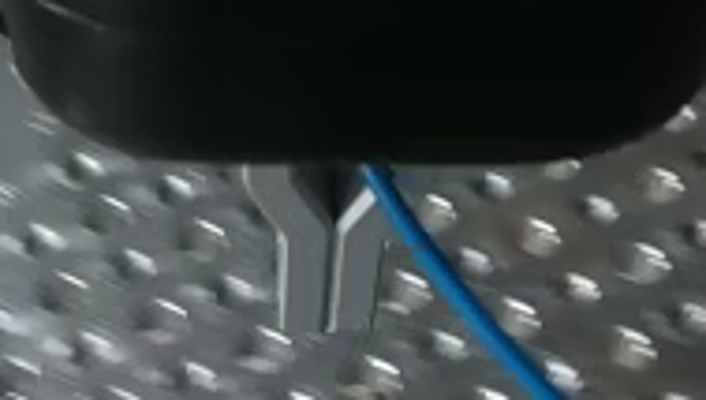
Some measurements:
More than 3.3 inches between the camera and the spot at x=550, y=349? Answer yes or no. Yes.
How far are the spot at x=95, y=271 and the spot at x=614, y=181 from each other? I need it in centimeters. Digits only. 10.4
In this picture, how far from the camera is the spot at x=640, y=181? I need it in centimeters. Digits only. 23.2
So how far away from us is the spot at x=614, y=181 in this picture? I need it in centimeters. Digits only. 23.2
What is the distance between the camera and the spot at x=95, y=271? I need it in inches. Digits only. 8.3
